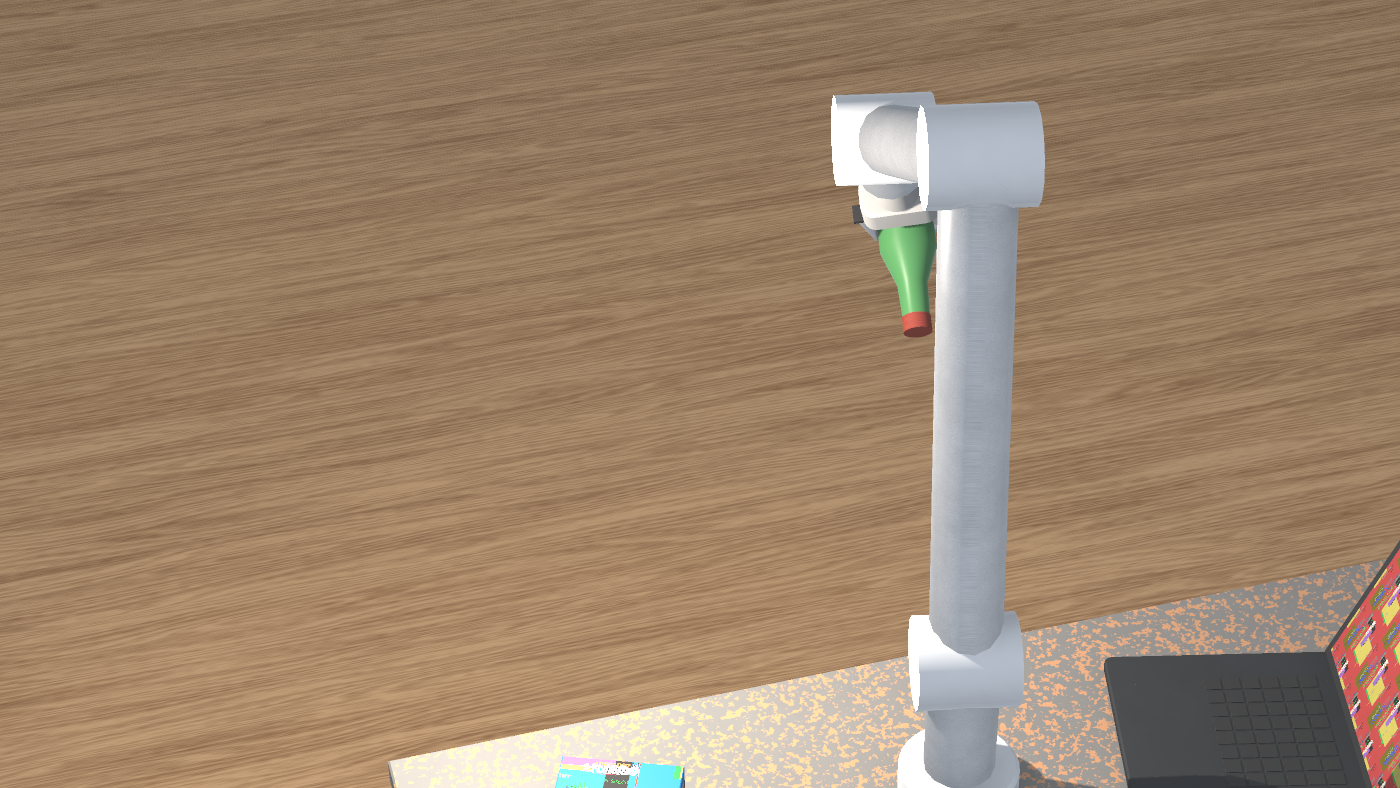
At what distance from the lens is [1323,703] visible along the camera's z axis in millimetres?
2653

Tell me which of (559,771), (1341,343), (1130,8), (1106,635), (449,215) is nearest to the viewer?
(559,771)

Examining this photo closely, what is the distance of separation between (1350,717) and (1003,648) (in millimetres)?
411

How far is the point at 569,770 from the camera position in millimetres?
2571

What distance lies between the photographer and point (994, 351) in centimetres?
230.1

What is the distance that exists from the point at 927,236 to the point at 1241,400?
1.681m

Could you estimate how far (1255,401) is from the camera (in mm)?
4349

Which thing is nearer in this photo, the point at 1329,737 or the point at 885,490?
the point at 1329,737

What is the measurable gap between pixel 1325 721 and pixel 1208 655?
13.8 cm

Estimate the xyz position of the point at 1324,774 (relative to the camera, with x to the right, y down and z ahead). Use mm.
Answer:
(595, 362, 2576)

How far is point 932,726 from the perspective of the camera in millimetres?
2511

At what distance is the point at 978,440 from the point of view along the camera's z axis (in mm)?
2337

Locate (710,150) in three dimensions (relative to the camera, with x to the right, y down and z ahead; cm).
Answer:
(1.9, -44.8, 497.1)

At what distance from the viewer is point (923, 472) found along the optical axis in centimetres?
421.8

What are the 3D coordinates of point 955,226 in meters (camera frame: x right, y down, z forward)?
(0.213, -0.139, 2.250)

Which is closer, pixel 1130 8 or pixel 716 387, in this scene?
pixel 716 387

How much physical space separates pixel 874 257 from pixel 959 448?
2.363m

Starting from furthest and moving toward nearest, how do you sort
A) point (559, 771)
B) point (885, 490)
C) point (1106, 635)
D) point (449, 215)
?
point (449, 215), point (885, 490), point (1106, 635), point (559, 771)

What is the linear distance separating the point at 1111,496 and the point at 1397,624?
1.580 metres

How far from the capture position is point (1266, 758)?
2594mm

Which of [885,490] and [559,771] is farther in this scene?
[885,490]

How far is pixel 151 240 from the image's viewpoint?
4762 millimetres

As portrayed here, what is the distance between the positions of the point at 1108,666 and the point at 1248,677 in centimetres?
13.8
